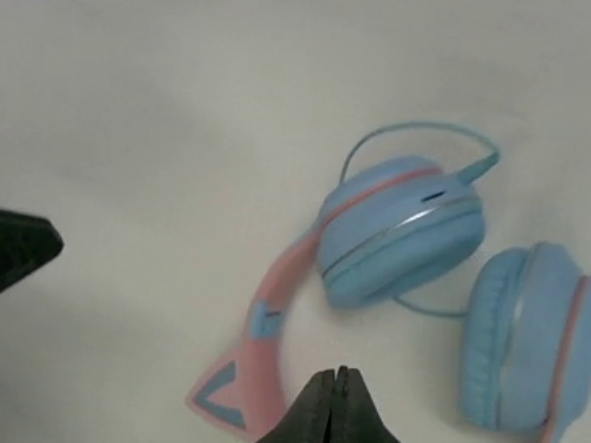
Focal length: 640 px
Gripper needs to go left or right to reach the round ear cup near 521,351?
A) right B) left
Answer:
A
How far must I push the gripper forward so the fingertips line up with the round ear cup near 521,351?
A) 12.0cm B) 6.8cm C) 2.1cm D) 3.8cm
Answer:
B
